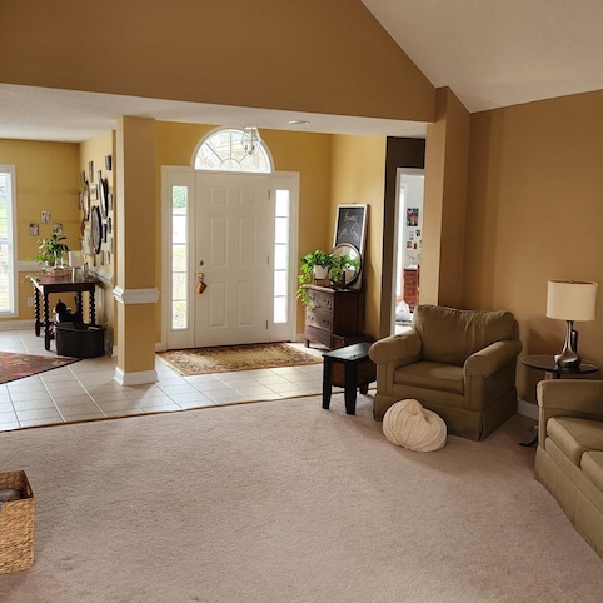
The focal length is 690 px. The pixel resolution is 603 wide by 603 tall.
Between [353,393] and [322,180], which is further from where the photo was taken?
[322,180]

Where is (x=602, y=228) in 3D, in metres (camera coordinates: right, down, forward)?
(2.06, -0.50, 4.75)

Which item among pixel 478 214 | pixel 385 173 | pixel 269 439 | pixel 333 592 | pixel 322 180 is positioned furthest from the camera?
pixel 322 180

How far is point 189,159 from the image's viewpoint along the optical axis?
751 centimetres

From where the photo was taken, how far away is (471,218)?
590 centimetres

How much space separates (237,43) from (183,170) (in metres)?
2.70

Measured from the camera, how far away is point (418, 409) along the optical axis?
4.68m

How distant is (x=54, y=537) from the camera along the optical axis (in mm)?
3334

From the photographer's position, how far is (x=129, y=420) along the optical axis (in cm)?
509

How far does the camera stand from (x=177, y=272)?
769cm

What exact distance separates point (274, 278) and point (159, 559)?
5.28 metres

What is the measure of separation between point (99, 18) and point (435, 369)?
335 centimetres

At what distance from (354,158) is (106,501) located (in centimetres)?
508

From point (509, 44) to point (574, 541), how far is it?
129 inches

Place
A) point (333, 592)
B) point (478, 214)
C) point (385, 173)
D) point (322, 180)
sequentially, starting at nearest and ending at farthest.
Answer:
point (333, 592) < point (478, 214) < point (385, 173) < point (322, 180)

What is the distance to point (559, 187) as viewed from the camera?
200 inches

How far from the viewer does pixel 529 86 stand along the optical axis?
5099 mm

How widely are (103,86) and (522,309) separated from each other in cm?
352

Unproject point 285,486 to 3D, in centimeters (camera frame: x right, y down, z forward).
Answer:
(-9, 107, 401)

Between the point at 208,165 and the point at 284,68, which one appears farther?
the point at 208,165

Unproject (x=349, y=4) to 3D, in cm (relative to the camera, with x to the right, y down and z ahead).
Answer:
(37, -229, 529)

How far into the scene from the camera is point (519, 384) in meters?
5.53
